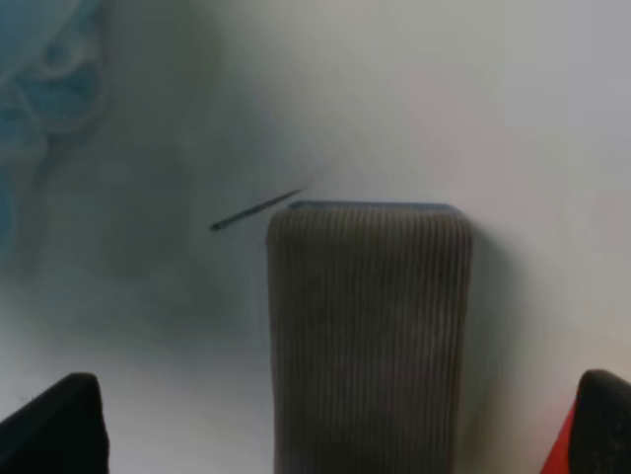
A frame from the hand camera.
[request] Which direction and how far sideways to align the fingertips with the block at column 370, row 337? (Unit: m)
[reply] 0.014 m right
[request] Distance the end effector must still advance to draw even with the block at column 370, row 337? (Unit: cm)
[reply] 4.7 cm
